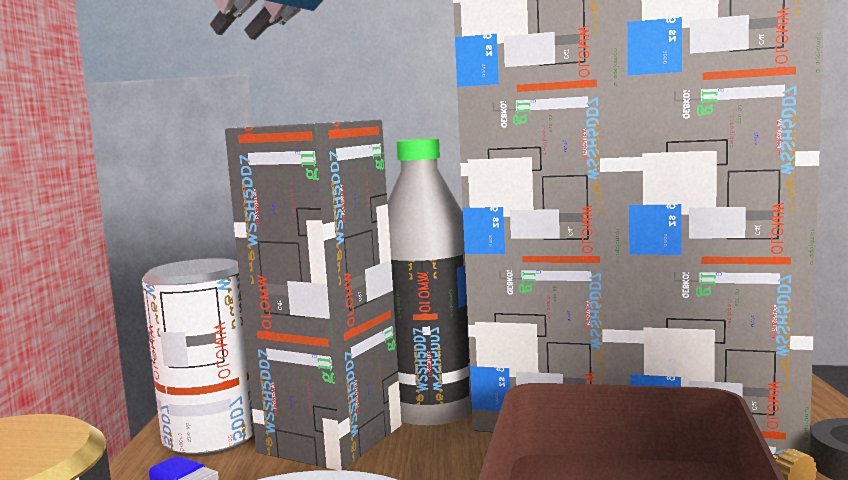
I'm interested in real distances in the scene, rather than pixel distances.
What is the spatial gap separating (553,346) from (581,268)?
0.180 ft

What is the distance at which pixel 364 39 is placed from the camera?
3083 mm

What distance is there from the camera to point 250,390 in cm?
48.3

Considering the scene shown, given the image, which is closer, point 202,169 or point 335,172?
point 335,172

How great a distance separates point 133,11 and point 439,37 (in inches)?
55.37

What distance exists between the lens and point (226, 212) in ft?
5.29

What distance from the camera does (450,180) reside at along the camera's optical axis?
3099 mm

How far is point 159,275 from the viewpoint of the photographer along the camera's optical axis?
47.6 centimetres

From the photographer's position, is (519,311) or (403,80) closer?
(519,311)

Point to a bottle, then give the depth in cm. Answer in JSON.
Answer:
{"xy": [429, 290], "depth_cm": 50.3}

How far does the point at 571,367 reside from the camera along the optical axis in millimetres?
477

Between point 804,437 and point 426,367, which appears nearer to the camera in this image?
point 804,437

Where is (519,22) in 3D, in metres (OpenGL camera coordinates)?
(0.058, 0.132, -0.449)

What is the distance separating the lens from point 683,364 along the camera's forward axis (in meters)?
0.46

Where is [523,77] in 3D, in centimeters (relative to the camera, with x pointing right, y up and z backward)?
(6.1, 9.9, -45.4)

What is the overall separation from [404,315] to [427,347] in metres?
0.03

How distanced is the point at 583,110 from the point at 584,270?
9.9 centimetres

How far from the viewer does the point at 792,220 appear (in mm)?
423
